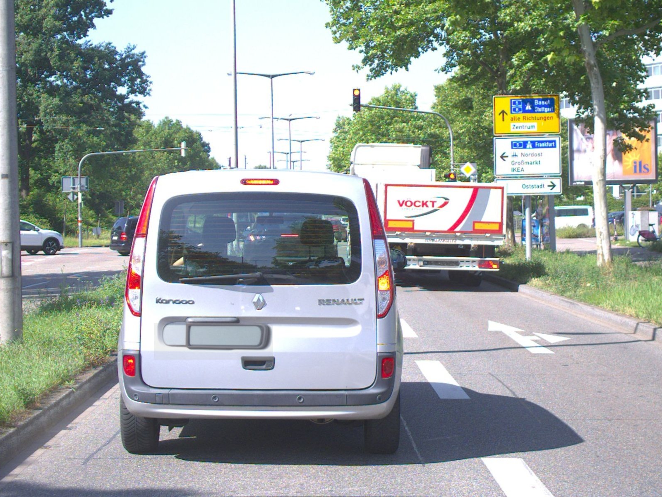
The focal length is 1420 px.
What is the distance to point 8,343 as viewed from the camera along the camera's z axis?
13027mm

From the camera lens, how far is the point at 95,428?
33.3 feet

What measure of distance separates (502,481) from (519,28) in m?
34.7

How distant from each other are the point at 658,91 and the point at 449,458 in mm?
36750

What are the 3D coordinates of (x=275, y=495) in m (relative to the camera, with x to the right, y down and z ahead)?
(-0.31, 1.34, 7.78)

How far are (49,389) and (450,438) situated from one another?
299cm

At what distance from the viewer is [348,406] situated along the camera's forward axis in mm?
8094

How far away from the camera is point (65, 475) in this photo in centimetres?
836

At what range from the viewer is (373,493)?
780 centimetres

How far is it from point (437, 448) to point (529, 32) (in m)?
31.4

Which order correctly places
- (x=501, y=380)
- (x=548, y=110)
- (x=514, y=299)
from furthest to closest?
1. (x=548, y=110)
2. (x=514, y=299)
3. (x=501, y=380)

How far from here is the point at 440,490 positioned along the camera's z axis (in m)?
8.07

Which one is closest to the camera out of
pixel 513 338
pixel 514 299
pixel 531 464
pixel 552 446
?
pixel 531 464

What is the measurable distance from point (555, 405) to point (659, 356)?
186 inches

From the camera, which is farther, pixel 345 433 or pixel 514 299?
pixel 514 299

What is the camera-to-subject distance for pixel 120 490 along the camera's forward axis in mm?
7969

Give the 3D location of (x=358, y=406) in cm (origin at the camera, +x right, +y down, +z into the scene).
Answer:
(16, 89, 808)

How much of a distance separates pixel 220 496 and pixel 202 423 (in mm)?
462

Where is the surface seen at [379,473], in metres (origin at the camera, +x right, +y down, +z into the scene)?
(0.29, 1.33, 8.48)

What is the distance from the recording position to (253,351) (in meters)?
8.09

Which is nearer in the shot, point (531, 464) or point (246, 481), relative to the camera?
point (246, 481)

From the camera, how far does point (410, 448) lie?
817 centimetres

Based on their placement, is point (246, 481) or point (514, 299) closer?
point (246, 481)
